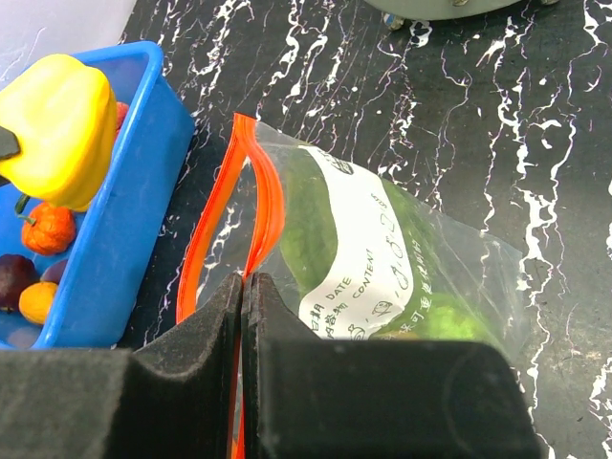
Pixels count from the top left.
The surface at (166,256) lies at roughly 51.6 cm from the camera.
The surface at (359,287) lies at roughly 18.9 cm from the camera.
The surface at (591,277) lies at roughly 34.1 cm from the camera.
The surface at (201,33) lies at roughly 65.4 cm from the camera.
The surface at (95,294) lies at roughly 43.1 cm from the camera.
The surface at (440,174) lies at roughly 41.8 cm from the camera.
